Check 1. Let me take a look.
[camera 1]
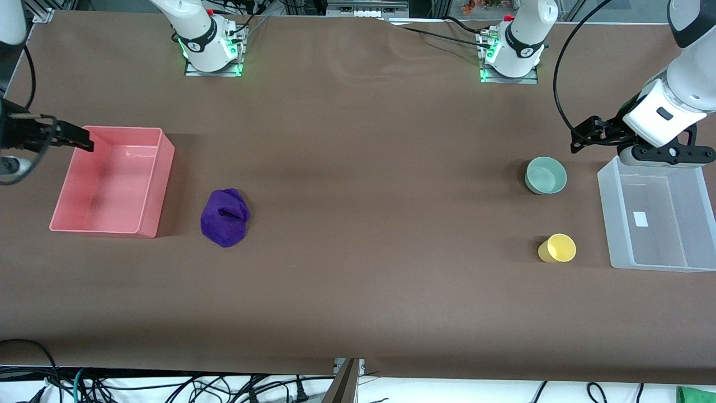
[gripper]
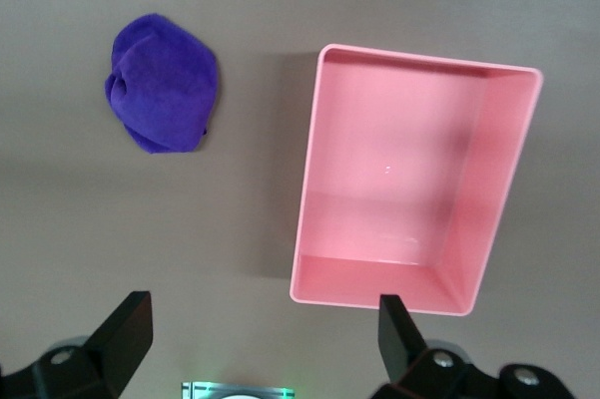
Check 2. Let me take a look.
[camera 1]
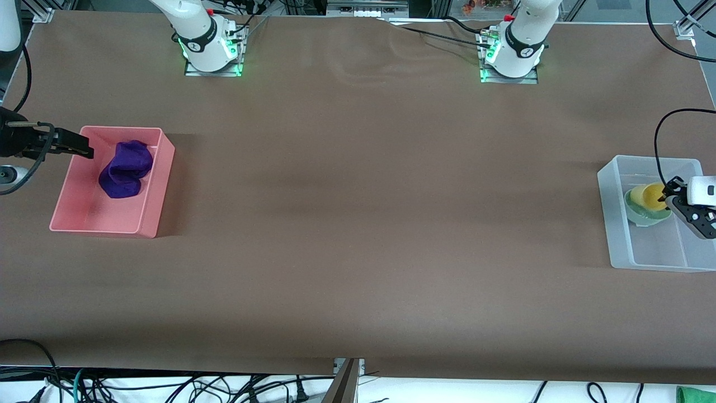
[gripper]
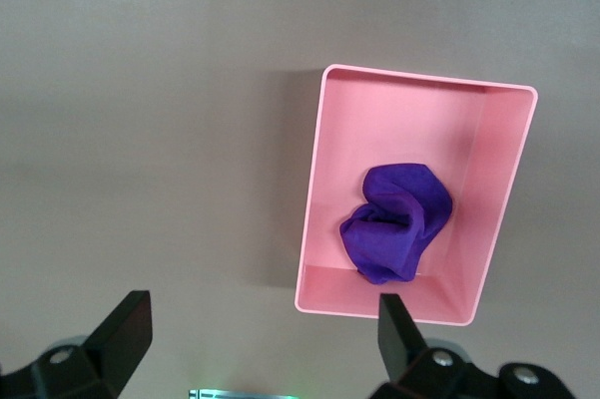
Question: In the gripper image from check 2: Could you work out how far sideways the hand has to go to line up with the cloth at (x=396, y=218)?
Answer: For the cloth at (x=396, y=218): 158 millimetres right.

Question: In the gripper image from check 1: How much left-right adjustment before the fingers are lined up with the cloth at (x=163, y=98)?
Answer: Roughly 144 millimetres left.

